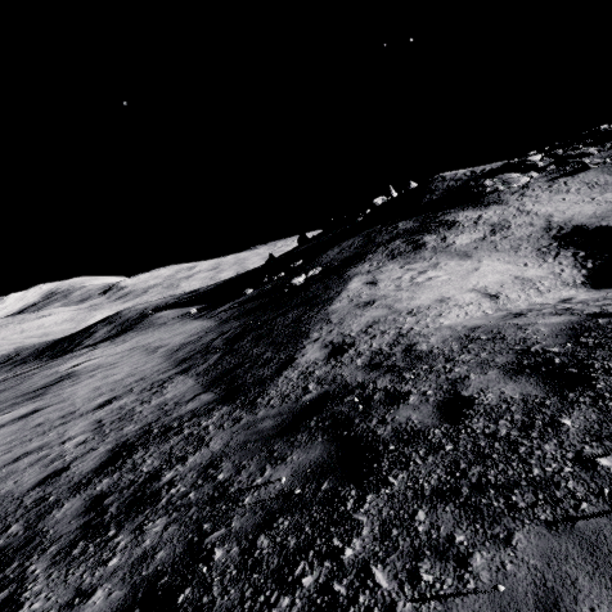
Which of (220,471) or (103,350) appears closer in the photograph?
(220,471)

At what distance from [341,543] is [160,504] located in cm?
227

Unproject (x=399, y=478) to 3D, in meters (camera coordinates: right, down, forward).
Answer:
(0.72, 1.35, 3.15)

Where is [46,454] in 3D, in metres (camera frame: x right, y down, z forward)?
(-4.63, 2.66, 7.06)

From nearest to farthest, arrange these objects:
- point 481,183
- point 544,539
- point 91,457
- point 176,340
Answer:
point 544,539
point 91,457
point 176,340
point 481,183

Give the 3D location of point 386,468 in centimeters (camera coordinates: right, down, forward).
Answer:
(66, 136, 336)

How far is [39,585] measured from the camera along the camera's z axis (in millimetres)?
3266

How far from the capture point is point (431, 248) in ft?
57.4

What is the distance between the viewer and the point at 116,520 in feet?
13.1

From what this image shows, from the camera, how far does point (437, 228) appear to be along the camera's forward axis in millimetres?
21446

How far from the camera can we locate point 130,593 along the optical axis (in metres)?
2.82

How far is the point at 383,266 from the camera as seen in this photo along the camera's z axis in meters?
16.1

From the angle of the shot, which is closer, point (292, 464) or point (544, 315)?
point (292, 464)

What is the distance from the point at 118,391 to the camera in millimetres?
10643

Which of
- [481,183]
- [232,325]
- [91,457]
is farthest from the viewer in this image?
[481,183]

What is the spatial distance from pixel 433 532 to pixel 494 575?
1.50 feet

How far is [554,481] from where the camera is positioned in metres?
2.59

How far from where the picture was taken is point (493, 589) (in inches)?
77.6

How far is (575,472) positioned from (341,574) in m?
1.61

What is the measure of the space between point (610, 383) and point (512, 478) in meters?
1.57

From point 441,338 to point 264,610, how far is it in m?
5.16

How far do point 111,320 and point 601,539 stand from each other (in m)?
81.8

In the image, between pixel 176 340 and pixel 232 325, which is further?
pixel 176 340
